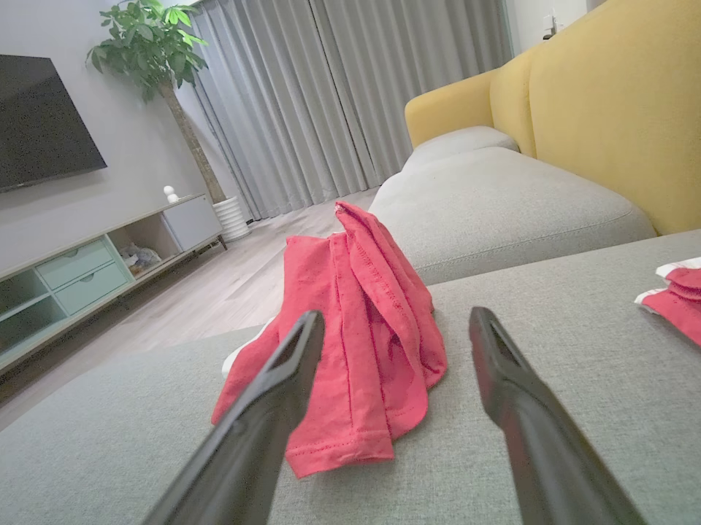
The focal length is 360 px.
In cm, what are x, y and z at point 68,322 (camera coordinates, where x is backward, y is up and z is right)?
(-194.9, -31.1, -143.6)

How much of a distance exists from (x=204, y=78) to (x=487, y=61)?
8.821 feet

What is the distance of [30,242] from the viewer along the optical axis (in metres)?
2.214

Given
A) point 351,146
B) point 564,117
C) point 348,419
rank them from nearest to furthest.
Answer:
point 348,419, point 564,117, point 351,146

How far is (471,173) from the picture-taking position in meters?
0.964

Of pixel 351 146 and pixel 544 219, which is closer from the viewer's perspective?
pixel 544 219

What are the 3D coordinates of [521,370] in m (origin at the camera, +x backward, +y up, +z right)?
(-0.078, -0.025, 0.040)

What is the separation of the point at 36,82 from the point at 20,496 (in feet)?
9.456

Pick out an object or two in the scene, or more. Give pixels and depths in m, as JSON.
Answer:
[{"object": "yellow backrest", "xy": [691, 111], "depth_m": 0.431}]

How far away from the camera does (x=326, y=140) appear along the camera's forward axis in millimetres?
3749

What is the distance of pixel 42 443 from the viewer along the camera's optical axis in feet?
1.313

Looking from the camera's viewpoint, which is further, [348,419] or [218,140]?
[218,140]

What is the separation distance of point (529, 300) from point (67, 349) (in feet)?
8.247

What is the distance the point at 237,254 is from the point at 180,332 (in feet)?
3.998

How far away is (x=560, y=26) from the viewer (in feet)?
5.780

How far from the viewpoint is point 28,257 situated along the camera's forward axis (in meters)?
2.180

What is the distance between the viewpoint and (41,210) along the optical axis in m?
2.305

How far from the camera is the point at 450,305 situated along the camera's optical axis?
0.358 meters
